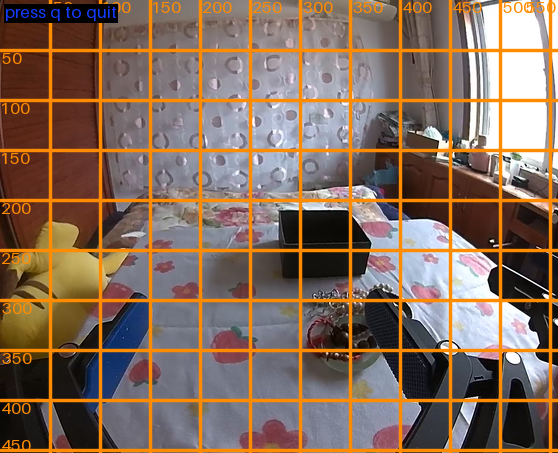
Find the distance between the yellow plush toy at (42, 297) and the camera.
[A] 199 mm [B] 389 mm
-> [B] 389 mm
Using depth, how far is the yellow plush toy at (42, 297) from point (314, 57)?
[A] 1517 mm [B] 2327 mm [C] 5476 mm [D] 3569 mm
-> [B] 2327 mm
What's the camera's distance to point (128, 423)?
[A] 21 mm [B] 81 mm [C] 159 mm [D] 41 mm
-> [C] 159 mm
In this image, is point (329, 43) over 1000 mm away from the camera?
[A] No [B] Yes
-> [B] Yes
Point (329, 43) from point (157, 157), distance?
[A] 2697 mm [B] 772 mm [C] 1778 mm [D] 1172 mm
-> [C] 1778 mm
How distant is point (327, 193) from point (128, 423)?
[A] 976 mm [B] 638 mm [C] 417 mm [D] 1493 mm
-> [D] 1493 mm
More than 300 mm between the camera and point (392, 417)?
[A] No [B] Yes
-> [A] No
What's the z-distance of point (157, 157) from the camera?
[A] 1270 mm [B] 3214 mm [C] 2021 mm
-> [C] 2021 mm
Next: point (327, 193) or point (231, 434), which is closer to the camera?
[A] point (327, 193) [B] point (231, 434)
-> [B] point (231, 434)
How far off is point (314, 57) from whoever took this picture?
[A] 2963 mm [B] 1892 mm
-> [B] 1892 mm
